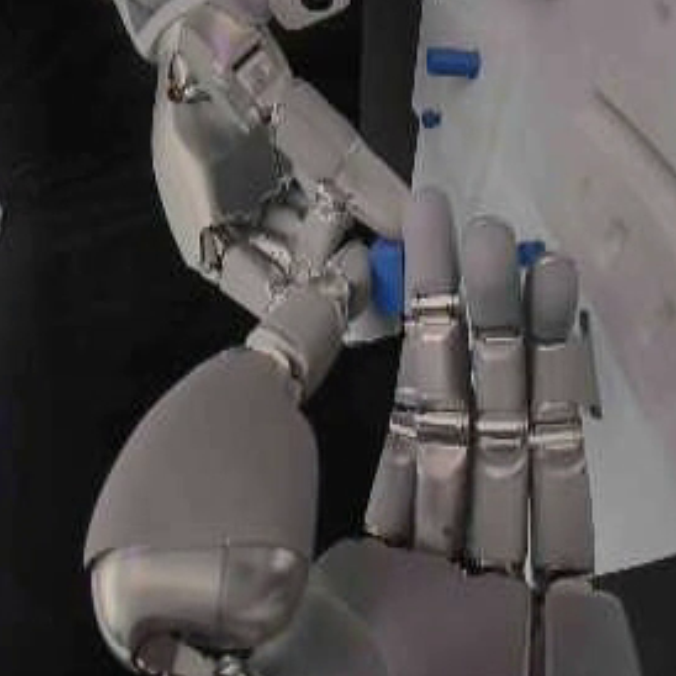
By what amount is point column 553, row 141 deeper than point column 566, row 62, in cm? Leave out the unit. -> 2.2
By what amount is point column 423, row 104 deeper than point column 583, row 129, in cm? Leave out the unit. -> 17.1
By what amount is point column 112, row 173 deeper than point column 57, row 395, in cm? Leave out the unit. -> 40.5
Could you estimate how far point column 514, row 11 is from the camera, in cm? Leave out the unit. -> 15.4
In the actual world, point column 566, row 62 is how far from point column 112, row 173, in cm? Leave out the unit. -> 148.7
